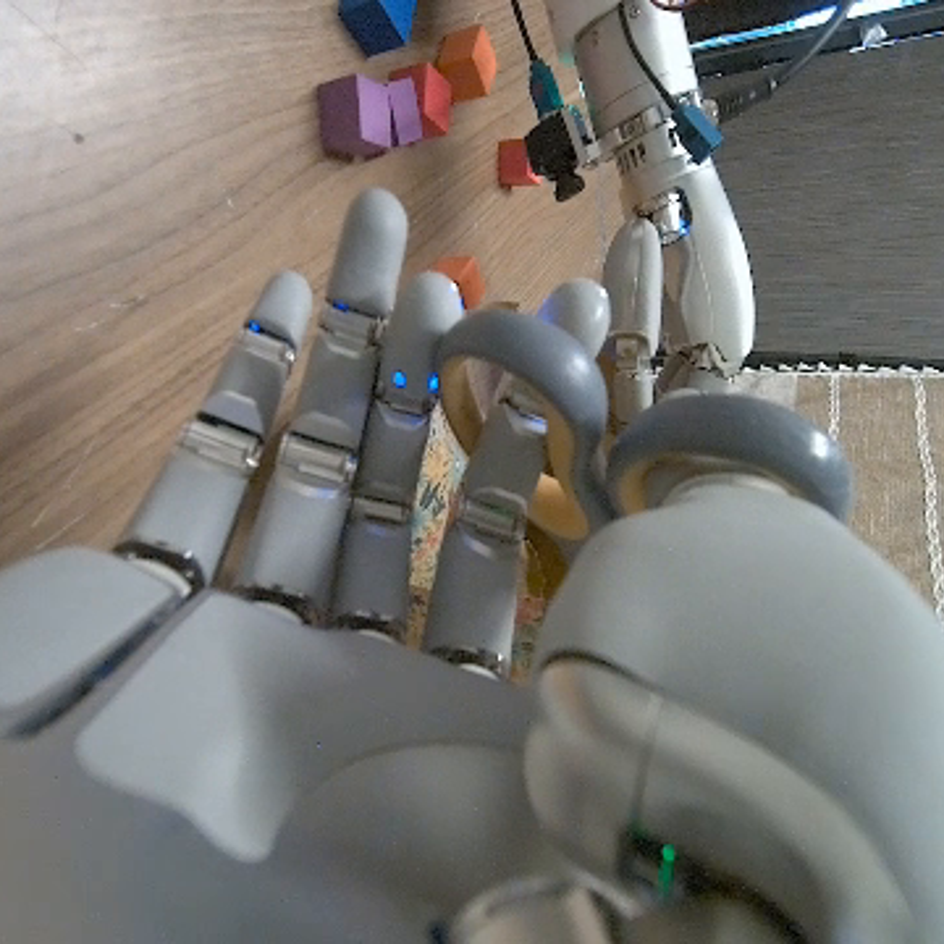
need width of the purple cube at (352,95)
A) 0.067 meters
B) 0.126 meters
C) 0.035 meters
C) 0.035 meters
